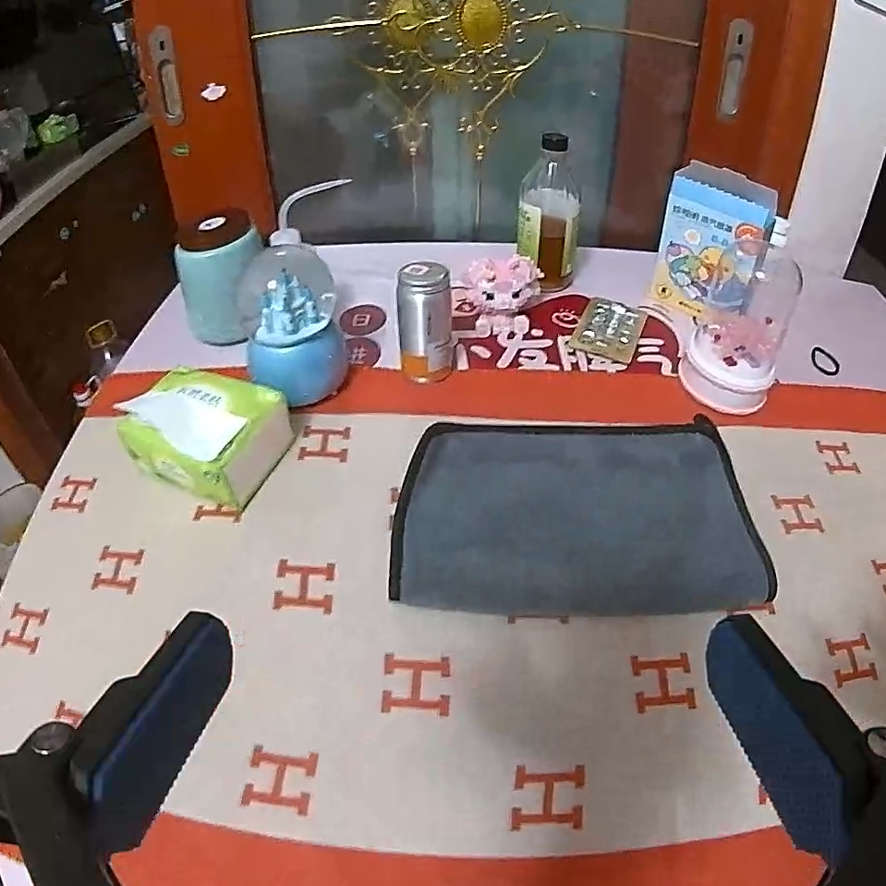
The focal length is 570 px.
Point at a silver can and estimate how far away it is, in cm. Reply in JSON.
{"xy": [426, 322], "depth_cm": 52.4}
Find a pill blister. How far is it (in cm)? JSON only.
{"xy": [611, 332], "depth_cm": 63.0}
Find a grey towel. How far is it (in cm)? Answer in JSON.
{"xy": [578, 521], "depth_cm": 44.4}
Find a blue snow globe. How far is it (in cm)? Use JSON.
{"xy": [294, 332], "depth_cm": 50.6}
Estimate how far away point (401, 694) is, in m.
0.361
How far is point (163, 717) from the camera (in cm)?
8.1
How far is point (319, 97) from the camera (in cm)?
65.8
